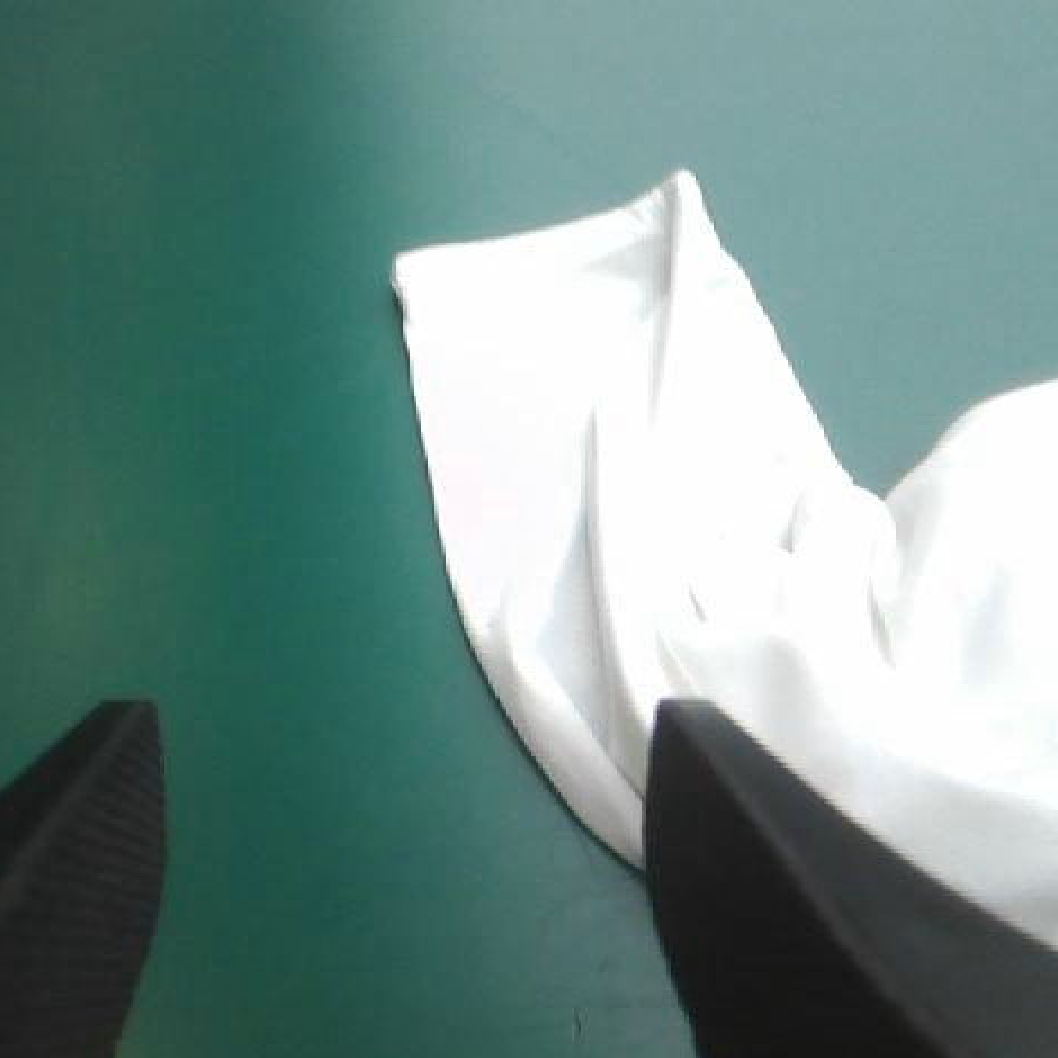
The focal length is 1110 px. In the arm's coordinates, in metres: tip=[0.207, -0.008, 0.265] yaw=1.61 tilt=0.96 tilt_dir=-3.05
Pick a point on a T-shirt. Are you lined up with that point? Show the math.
T-shirt: pixel (725, 611)
Spot straight below the gripper: (487, 1042)
Error right in the picture ≈ 0.081 m
Error up in the picture ≈ 0.115 m
Picture right, in the arm's axes = (cos(yaw), sin(yaw)) = (cos(1.61), sin(1.61)) = (-0.039, 0.999)
Picture up, in the arm's axes = (-sin(yaw), cos(yaw)) = (-0.999, -0.039)
Move = error right * picture right + error up * picture up = 0.081 * (-0.039, 0.999) + 0.115 * (-0.999, -0.039) = (-0.118, 0.076) m
Goal = tip + move = (0.207, -0.008) + (-0.118, 0.076) = (0.089, 0.068) m
Distance to move = sqrt((-0.118)^2 + 0.076^2) = 0.140 m
Lined up (within 0.02 m)? 0.140 >= 0.02, so no
